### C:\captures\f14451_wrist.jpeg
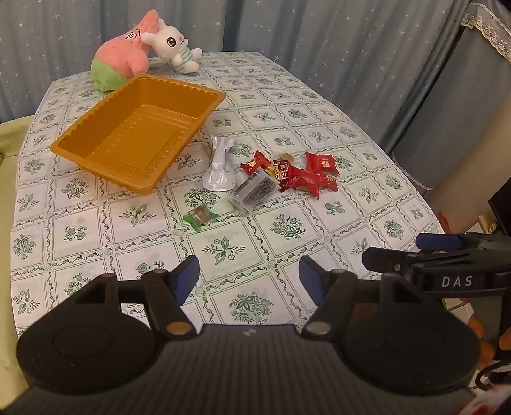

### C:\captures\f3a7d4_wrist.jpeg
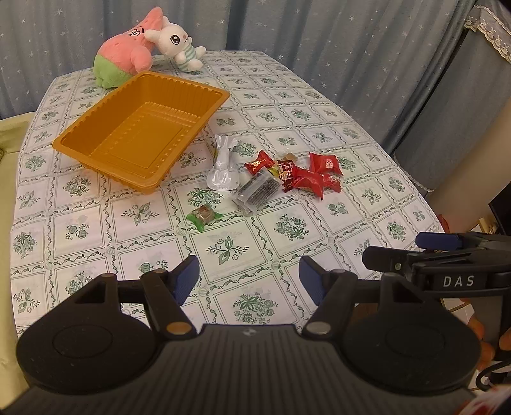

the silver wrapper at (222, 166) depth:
373 mm
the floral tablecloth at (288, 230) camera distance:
346 mm
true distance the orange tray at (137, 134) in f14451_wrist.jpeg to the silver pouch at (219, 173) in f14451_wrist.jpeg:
190 mm
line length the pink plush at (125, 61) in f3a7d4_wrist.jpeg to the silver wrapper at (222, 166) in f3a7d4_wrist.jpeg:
372 mm
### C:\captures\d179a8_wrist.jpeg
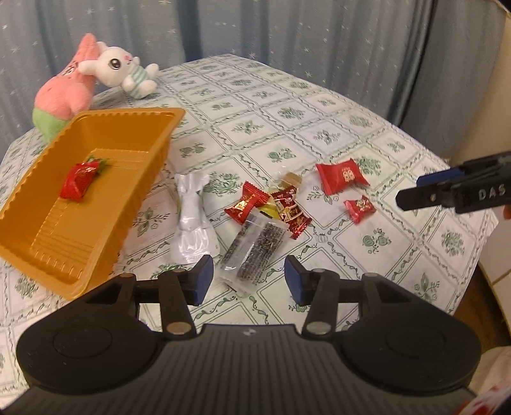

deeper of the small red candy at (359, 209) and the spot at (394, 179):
the spot at (394, 179)
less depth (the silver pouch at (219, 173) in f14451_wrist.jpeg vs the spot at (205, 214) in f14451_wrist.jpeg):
the spot at (205, 214) in f14451_wrist.jpeg
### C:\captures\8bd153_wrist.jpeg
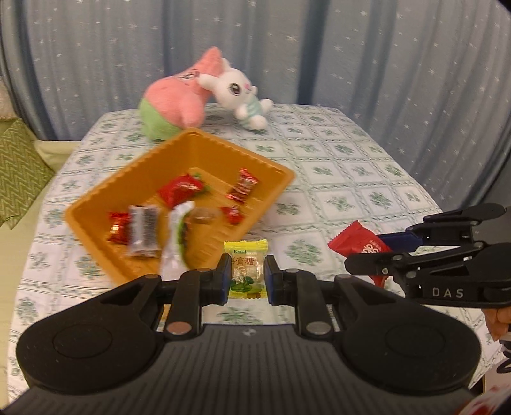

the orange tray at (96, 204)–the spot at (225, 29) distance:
679 mm
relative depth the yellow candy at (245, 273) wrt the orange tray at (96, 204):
-147 mm
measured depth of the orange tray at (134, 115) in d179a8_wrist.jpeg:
306 mm
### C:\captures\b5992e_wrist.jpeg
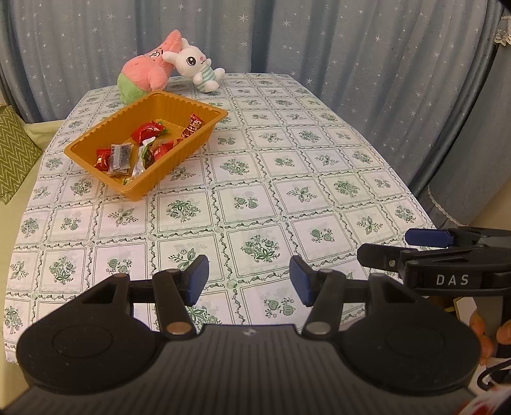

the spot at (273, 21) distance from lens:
731 mm
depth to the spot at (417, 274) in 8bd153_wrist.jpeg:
117 mm
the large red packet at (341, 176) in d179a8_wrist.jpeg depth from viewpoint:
283 mm
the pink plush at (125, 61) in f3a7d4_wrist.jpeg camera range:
428 mm
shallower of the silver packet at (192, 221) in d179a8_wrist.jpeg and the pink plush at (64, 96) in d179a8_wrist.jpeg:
the silver packet
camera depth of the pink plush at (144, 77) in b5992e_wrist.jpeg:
513 mm
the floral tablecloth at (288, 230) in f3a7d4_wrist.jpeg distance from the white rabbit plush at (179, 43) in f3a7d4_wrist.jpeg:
538 mm
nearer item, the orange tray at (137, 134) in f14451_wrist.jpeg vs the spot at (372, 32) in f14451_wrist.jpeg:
the orange tray at (137, 134) in f14451_wrist.jpeg
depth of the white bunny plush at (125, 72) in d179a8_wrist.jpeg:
407 mm
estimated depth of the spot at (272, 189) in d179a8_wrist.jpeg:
295 mm
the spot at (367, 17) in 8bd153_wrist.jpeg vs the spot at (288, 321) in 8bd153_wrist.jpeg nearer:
the spot at (288, 321) in 8bd153_wrist.jpeg
